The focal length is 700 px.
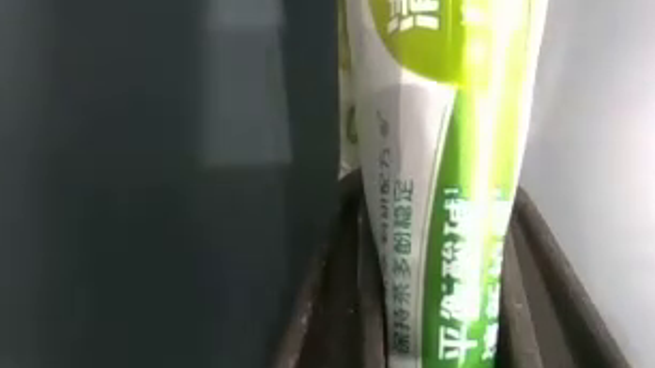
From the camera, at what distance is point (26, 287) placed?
6.37 inches

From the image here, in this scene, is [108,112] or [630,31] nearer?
[630,31]

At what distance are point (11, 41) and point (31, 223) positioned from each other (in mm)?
41

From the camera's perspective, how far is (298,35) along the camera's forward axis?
15.2 cm

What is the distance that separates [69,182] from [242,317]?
1.94 inches

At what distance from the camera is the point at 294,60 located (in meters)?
0.152

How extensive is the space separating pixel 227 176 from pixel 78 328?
50mm

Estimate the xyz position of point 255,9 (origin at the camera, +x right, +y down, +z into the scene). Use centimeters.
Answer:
(-1.5, -3.7, 15.2)

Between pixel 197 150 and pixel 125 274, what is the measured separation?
1.29 inches

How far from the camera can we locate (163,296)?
15.8cm

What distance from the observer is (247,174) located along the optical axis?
0.155m

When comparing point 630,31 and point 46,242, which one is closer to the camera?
point 630,31

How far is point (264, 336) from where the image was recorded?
0.519 ft

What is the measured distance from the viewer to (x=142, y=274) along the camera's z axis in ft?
0.520

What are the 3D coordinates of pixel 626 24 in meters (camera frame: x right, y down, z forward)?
(0.058, -0.031, 0.134)

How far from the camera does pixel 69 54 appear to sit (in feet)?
0.527

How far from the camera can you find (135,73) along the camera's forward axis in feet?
0.520

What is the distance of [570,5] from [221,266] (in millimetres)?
91

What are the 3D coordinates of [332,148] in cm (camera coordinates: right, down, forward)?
(0.1, -0.8, 15.8)
